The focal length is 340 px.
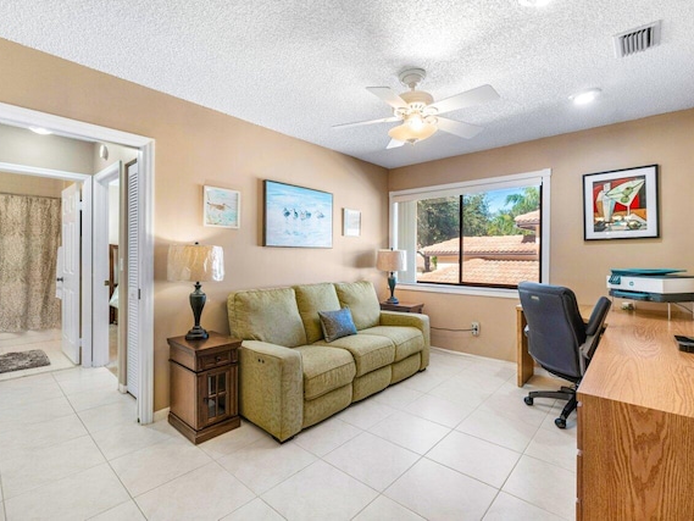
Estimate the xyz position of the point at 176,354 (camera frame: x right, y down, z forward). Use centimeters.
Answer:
(-127, 70, 247)

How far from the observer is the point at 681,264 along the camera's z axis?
2.98m

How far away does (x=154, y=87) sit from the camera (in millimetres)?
2456

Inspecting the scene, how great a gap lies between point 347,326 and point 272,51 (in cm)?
231

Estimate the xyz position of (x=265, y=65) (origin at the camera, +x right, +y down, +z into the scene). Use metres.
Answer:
(-0.54, -1.27, 2.19)

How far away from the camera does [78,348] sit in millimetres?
3672

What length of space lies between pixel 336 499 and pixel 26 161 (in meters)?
4.00

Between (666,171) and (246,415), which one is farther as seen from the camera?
(666,171)

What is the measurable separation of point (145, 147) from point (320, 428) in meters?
2.44

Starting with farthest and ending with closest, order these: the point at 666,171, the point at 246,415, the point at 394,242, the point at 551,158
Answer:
1. the point at 394,242
2. the point at 551,158
3. the point at 666,171
4. the point at 246,415

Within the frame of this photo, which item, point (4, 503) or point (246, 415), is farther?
point (246, 415)

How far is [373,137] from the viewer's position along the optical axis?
11.6 feet

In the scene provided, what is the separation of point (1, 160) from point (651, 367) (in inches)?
190

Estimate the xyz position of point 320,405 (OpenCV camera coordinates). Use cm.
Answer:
(-20, 107, 249)

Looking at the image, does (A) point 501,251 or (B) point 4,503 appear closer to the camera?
(B) point 4,503

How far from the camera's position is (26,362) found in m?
3.61

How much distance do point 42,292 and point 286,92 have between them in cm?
500

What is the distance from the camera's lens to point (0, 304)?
15.0ft

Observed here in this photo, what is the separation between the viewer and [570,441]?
2.37 metres

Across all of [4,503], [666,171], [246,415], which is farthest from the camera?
[666,171]

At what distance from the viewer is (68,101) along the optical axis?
82.3 inches

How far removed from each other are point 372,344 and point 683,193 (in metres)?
2.89

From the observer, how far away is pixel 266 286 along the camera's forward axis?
3299 millimetres
